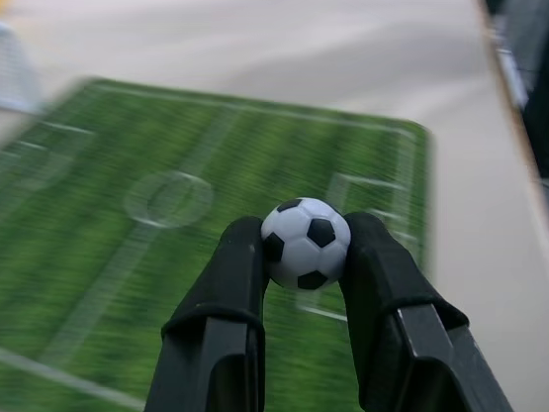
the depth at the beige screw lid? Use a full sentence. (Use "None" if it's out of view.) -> None
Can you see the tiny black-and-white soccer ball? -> Yes.
